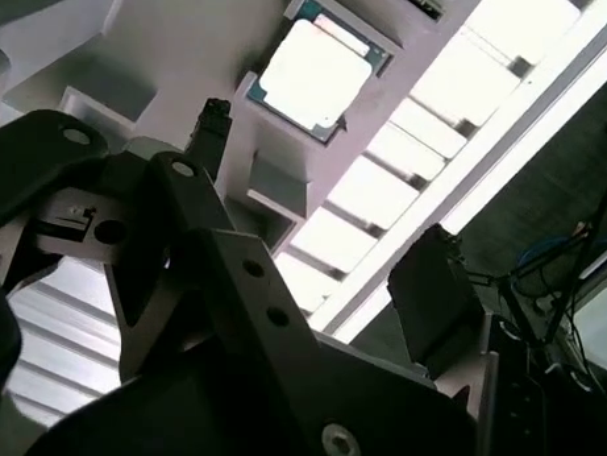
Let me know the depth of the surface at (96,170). 0.100 meters
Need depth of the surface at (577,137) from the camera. 1.183 meters
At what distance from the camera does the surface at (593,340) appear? 1.322 meters
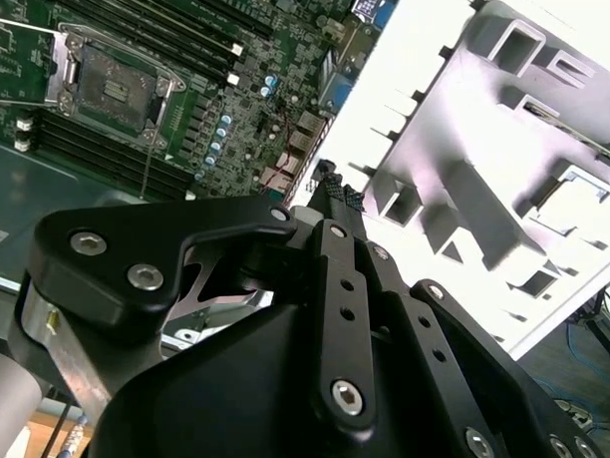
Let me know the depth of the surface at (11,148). 0.353 meters
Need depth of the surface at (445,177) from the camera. 0.374 meters
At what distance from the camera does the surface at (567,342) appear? 1.638 meters
